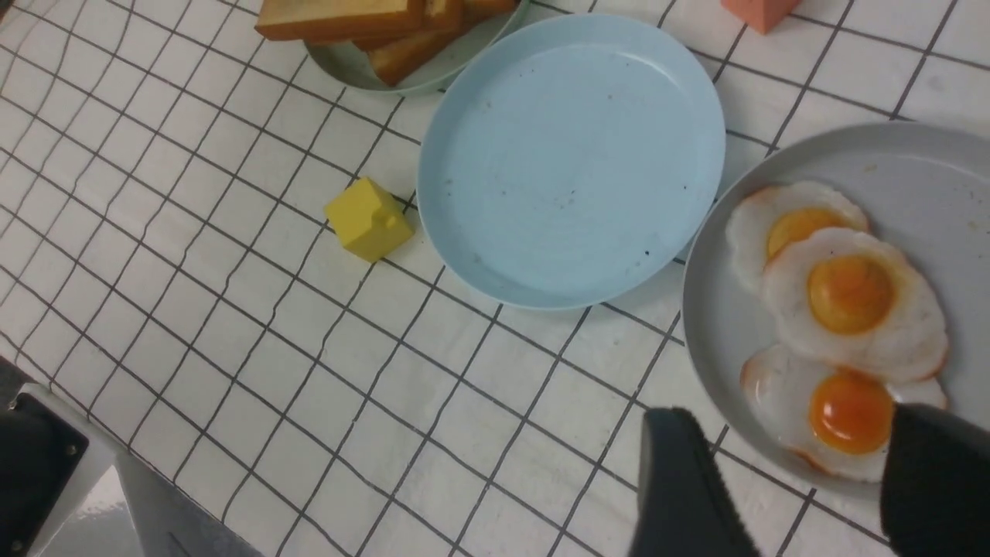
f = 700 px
- Euclidean the pale green plate at <342, 60>–the grey plate at <909, 169> (centimeters): 37.4
- the yellow cube width (centimeters): 4.3
- greater camera distance (the pale green plate at <342, 60>, the grey plate at <909, 169>): pale green plate
- the yellow cube distance to camera (centimeters): 43.2
